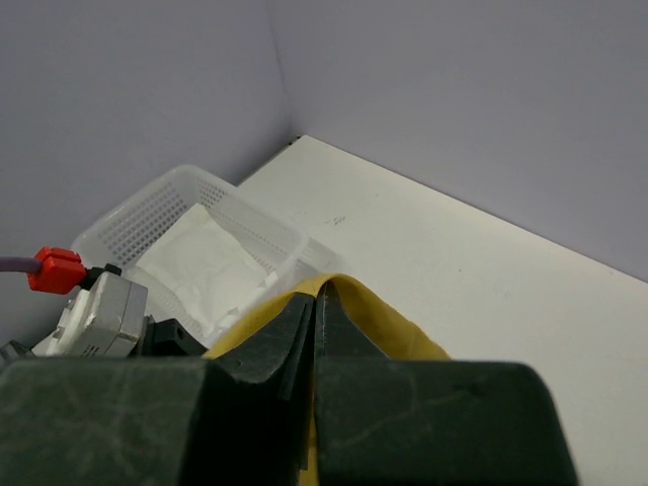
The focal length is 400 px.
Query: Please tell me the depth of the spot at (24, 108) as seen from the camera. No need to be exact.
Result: Around 55 centimetres.
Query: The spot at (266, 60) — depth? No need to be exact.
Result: Somewhere near 85 centimetres.
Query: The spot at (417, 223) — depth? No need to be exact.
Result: The depth is 75 centimetres.
